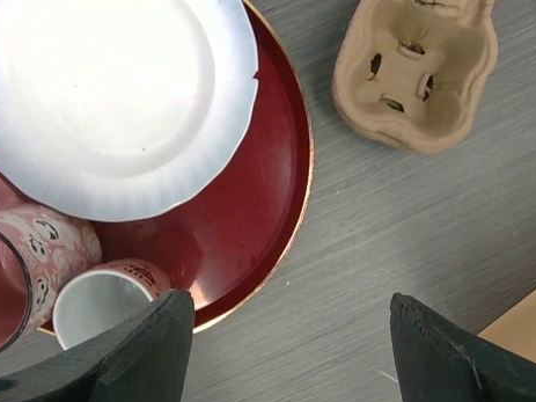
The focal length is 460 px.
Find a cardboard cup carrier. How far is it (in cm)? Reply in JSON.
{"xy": [421, 56], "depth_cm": 34.5}
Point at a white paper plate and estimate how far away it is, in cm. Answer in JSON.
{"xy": [103, 79], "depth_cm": 33.7}
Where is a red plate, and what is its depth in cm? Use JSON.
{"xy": [277, 172], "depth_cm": 36.6}
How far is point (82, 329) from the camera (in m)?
0.300
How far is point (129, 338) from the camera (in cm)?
9.9
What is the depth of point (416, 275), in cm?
39.7
